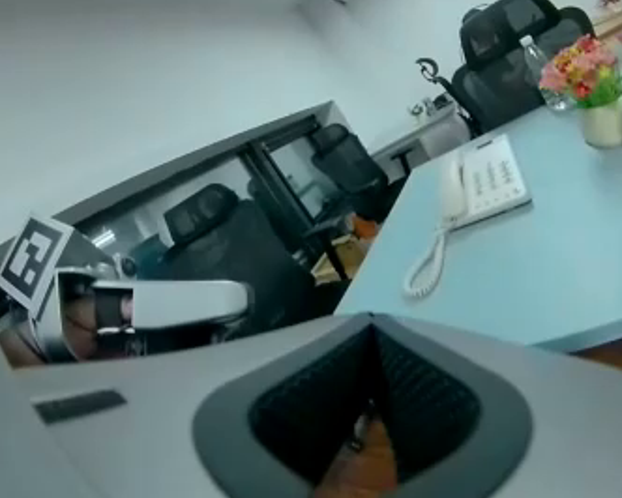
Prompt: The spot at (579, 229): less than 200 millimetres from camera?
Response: nope

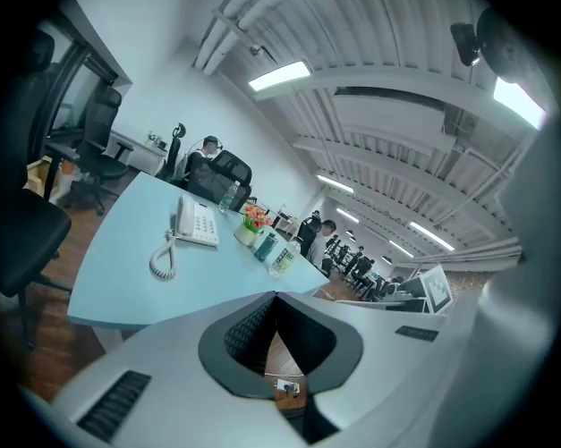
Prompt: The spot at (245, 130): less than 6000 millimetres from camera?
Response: yep

